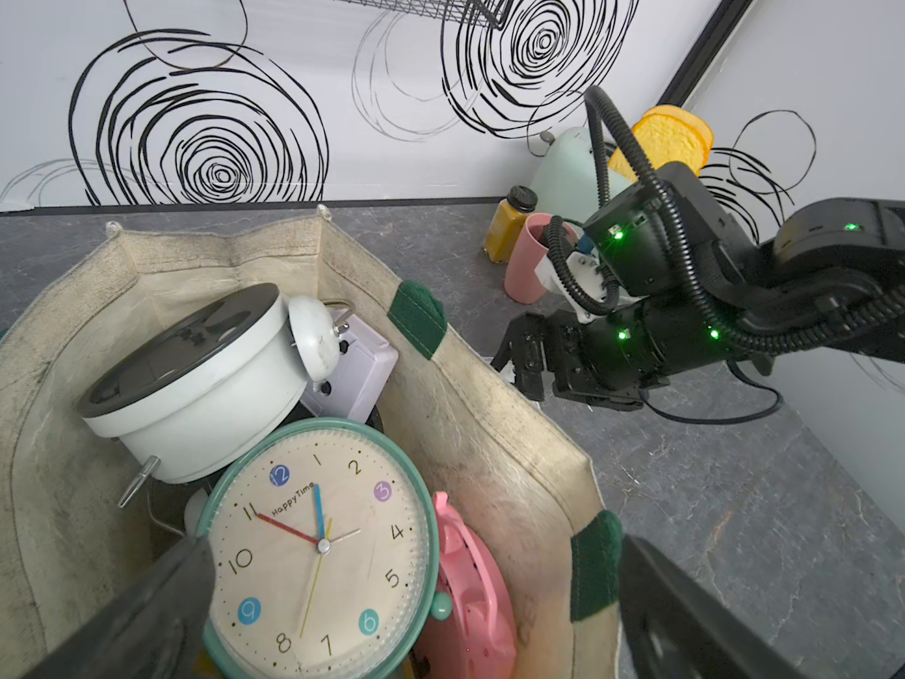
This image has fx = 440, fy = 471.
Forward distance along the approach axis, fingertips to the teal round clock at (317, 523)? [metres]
0.095 metres or so.

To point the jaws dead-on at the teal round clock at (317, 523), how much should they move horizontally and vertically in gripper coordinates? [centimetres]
Move the gripper 5.2 centimetres to the left and 11.4 centimetres down.

